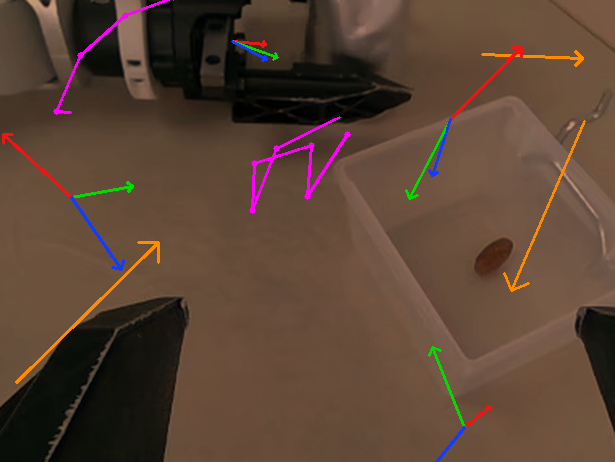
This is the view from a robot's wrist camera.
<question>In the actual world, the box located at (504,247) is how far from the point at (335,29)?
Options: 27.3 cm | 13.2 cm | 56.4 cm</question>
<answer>13.2 cm</answer>
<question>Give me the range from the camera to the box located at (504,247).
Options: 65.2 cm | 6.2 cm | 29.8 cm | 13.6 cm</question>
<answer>29.8 cm</answer>
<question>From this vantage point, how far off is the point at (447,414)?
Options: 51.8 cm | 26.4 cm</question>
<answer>26.4 cm</answer>
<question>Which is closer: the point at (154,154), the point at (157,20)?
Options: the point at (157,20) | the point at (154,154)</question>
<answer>the point at (157,20)</answer>
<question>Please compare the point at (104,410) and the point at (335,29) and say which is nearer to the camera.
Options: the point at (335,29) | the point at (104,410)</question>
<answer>the point at (104,410)</answer>
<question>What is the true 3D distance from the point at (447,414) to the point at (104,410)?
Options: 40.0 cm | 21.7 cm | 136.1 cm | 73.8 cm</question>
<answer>21.7 cm</answer>
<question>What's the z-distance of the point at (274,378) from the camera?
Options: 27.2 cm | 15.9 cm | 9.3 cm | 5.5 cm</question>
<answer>27.2 cm</answer>
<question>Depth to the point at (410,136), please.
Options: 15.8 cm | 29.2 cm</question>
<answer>29.2 cm</answer>
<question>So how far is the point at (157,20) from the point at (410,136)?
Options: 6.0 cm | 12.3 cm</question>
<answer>12.3 cm</answer>
